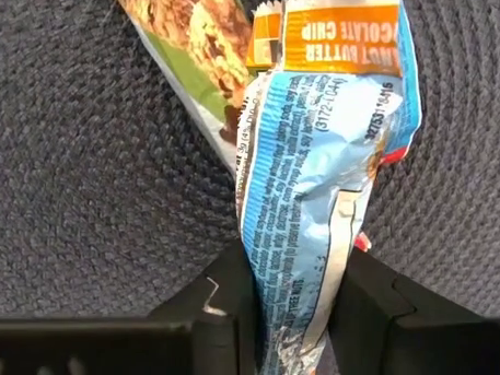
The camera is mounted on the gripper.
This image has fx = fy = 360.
the orange label at 339,40 camera distance: 0.066 m
width of the orange label at 339,40: 0.011 m
the orange label at 339,40 longest dimension: 0.021 m
